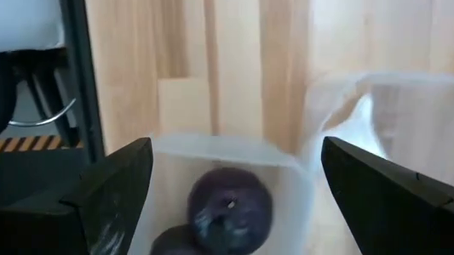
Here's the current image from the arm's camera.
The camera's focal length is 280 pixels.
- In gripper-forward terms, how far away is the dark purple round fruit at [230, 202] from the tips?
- around 6.6 centimetres
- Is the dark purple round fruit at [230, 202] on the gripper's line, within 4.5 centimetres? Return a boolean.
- false
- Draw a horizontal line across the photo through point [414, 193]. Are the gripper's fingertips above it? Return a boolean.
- true
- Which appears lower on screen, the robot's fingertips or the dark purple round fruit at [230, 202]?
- the dark purple round fruit at [230, 202]
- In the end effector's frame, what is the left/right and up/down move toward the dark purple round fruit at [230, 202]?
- right: 0.3 centimetres, down: 8.2 centimetres
